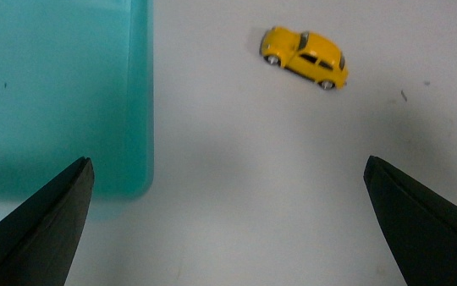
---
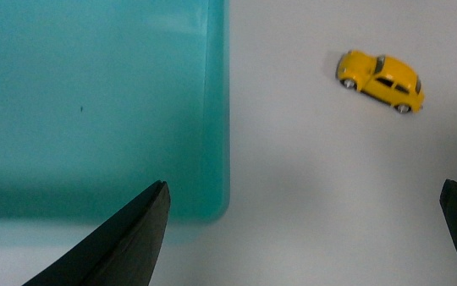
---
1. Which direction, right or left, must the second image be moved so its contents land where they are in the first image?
Left.
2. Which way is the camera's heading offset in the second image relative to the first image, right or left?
Left.
